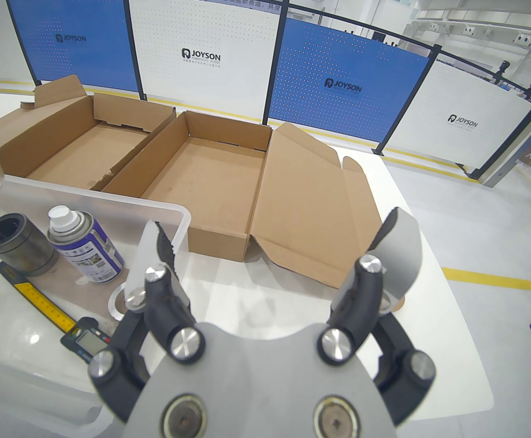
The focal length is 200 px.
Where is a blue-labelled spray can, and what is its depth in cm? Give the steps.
Pixel: (84, 244)
Endpoints: (67, 260), (100, 226)
Apparent size = sqrt((100 - 67)**2 + (260 - 226)**2) = 47 px
True size ~ 4.7 cm
Distance from the camera = focal length * true size / apparent size = 200 * 4.7 / 47 = 20.0 cm
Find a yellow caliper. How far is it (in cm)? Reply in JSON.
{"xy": [53, 316], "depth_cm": 20.2}
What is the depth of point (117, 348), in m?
0.066
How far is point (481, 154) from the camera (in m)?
2.251
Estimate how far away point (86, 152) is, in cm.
40.5
